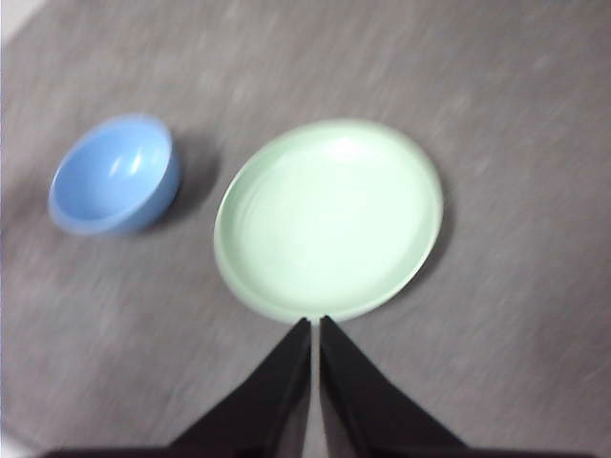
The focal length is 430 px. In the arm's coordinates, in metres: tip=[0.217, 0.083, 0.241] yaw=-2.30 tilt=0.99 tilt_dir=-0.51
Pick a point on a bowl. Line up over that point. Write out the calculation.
Bowl: at (115, 175)
Going straight down, the gripper lands at: (410, 440)
Offset right in the image: about -0.285 m
Offset up in the image: about 0.268 m
Image right, in the arm's axes = (cos(yaw), sin(yaw)) = (cos(-2.30), sin(-2.30)) = (-0.666, -0.746)
Image up, in the arm's axes = (-sin(yaw), cos(yaw)) = (0.746, -0.666)
Move = offset right * image right + offset up * image up = -0.285 * (-0.666, -0.746) + 0.268 * (0.746, -0.666) = (0.390, 0.034) m
Target = tip + move = (0.217, 0.083) + (0.390, 0.034) = (0.607, 0.117) m
Distance to move = sqrt(0.390^2 + 0.034^2) = 0.391 m
Already lined up (within 0.02 m)? 0.391 >= 0.02, so no
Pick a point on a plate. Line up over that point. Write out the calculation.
Plate: at (330, 218)
Going straight down, the gripper lands at: (410, 440)
Offset right in the image: about -0.049 m
Offset up in the image: about 0.184 m
Image right, in the arm's axes = (cos(yaw), sin(yaw)) = (cos(-2.30), sin(-2.30)) = (-0.666, -0.746)
Image up, in the arm's axes = (-sin(yaw), cos(yaw)) = (0.746, -0.666)
Move = offset right * image right + offset up * image up = -0.049 * (-0.666, -0.746) + 0.184 * (0.746, -0.666) = (0.170, -0.086) m
Target = tip + move = (0.217, 0.083) + (0.170, -0.086) = (0.387, -0.003) m
Distance to move = sqrt(0.170^2 + (-0.086)^2) = 0.191 m
Already lined up (within 0.02 m)? 0.191 >= 0.02, so no
